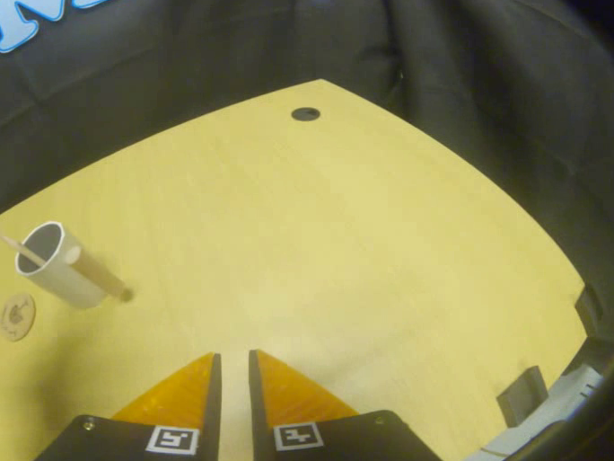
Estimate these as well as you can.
Tell me if the surface at [260, 342] is nearer to the camera than 180 millimetres.
No.

From the camera, how far is the surface at [38, 311]?
About 259 millimetres.

Okay, the surface at [441, 367] versus the surface at [208, 255]: which one's closer to the camera?
The surface at [441, 367].

Can you tell how far the surface at [318, 31] is from the camera?
About 569 millimetres.

how far away is the surface at [383, 112] from the camera in this shot
About 502 millimetres.

